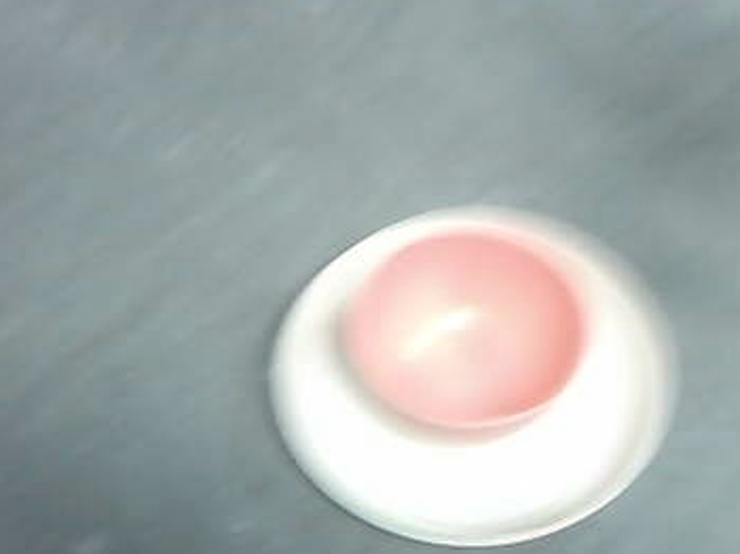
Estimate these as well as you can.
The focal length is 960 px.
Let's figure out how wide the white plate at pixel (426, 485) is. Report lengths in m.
0.219
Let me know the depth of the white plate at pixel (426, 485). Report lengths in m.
0.480
